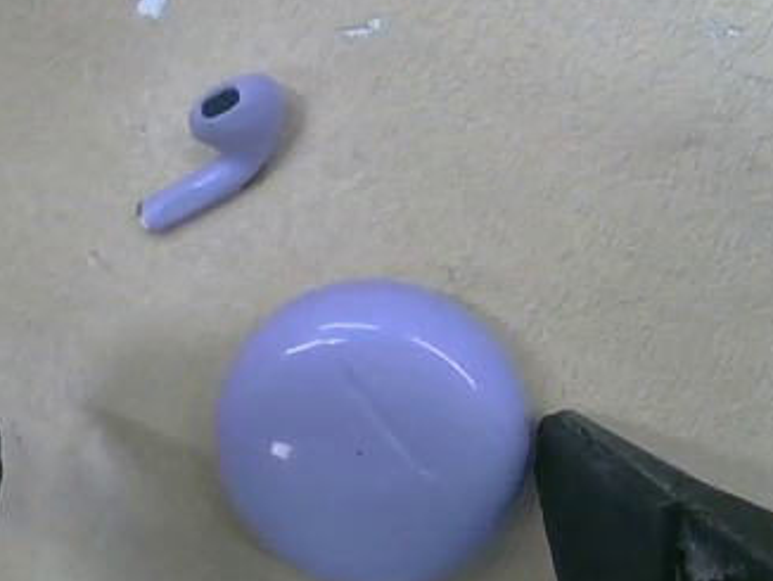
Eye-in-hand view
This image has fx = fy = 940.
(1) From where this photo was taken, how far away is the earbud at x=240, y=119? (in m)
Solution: It's about 0.144 m away.
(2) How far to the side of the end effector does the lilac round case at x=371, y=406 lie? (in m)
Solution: Maybe 0.016 m to the right.
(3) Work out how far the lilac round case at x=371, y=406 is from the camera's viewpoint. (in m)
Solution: I'd say 0.141 m.
